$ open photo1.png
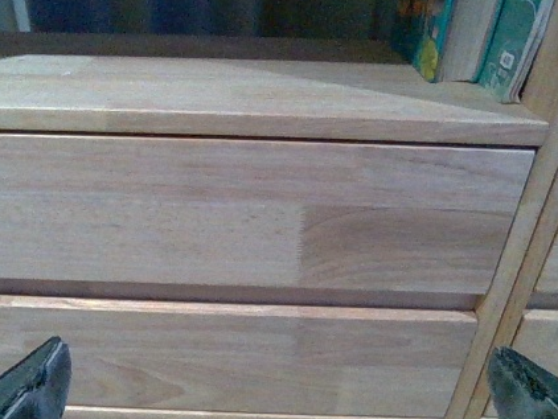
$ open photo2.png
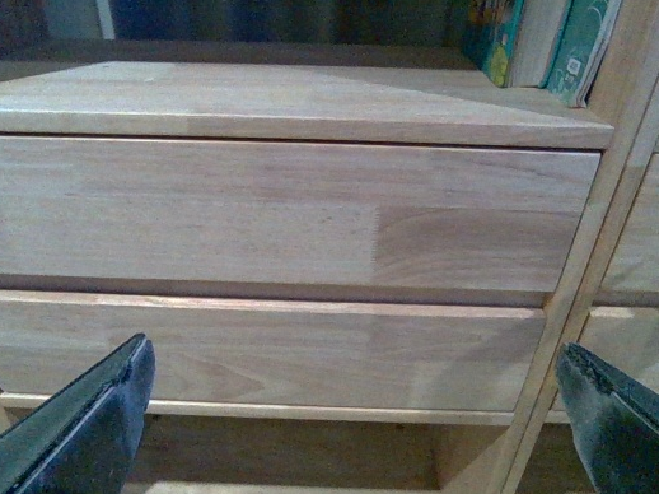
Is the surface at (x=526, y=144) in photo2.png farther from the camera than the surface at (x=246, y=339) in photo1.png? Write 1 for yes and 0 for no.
0

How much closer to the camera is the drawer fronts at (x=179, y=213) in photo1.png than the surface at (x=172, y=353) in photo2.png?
86 mm

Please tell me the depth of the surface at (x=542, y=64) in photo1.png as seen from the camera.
413 mm

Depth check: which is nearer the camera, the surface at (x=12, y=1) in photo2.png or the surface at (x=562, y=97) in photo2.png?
The surface at (x=562, y=97) in photo2.png

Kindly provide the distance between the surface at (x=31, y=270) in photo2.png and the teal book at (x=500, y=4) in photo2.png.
501 mm

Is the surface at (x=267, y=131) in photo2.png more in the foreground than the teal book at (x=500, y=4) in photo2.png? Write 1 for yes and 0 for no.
1

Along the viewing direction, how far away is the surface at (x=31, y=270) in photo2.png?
452 mm

